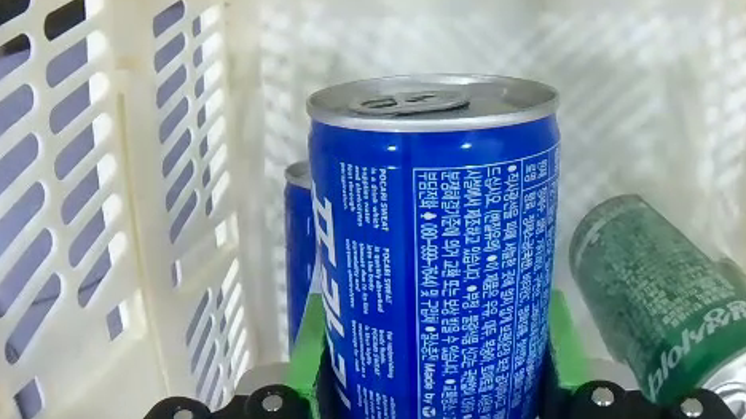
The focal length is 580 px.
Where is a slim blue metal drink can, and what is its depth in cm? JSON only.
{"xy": [431, 295], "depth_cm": 10.2}
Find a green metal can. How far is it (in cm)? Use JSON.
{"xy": [698, 311], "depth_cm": 13.1}
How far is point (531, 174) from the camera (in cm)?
10.2
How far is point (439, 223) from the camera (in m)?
0.10
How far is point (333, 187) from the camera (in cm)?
10.6
